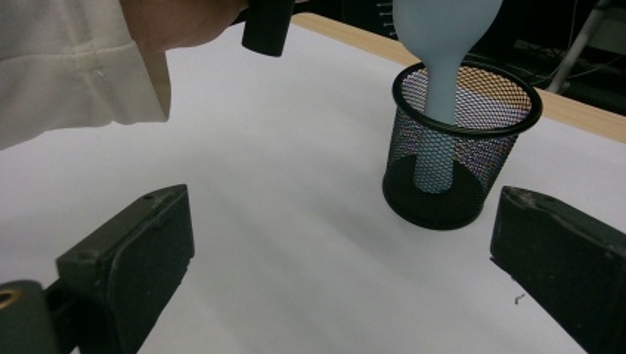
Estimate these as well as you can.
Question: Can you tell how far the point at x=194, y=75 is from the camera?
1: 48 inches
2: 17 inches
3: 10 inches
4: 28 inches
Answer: 2

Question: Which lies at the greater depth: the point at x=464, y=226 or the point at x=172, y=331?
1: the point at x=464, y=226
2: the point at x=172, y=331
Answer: 1

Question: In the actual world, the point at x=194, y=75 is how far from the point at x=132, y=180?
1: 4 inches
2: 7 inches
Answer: 2

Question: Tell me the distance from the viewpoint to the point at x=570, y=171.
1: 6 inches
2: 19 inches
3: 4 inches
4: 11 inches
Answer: 4

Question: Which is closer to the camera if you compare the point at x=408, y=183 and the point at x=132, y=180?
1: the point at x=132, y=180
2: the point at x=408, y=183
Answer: 2

